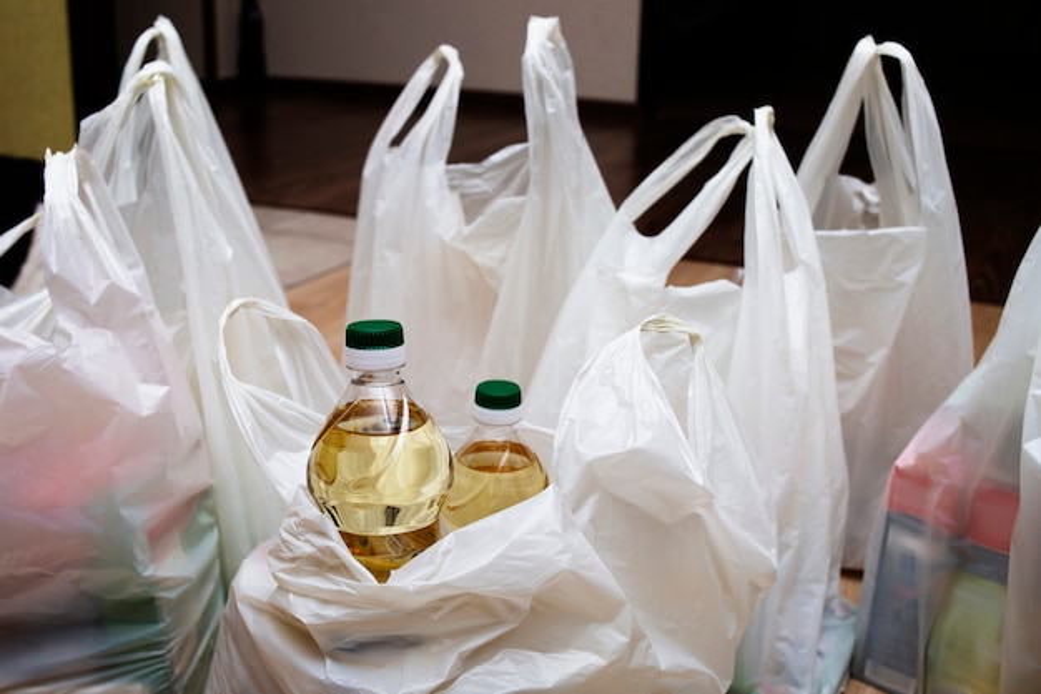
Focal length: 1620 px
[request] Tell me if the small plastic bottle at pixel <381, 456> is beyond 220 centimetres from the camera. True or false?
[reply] False.
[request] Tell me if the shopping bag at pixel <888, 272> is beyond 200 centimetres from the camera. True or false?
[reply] False.
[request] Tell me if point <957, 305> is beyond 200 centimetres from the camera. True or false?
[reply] False.
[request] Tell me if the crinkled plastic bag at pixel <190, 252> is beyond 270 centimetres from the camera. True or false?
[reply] False.
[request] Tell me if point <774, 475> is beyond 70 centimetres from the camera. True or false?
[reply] True.
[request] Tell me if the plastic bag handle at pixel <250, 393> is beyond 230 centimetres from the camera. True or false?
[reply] False.
